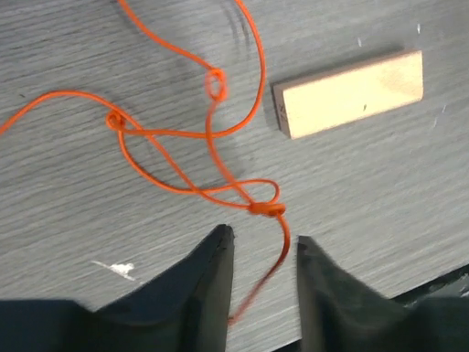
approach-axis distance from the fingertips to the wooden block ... 7cm
